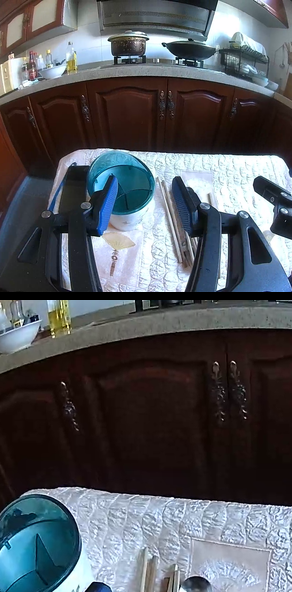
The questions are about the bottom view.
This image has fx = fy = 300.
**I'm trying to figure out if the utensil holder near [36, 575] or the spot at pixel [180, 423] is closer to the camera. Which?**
The closer one is the utensil holder near [36, 575].

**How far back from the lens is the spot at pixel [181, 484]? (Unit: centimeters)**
Roughly 82 cm from the viewpoint.

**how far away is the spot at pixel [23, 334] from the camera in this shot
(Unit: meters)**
The camera is 0.81 m from the spot at pixel [23, 334].

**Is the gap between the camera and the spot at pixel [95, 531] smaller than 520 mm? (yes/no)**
yes

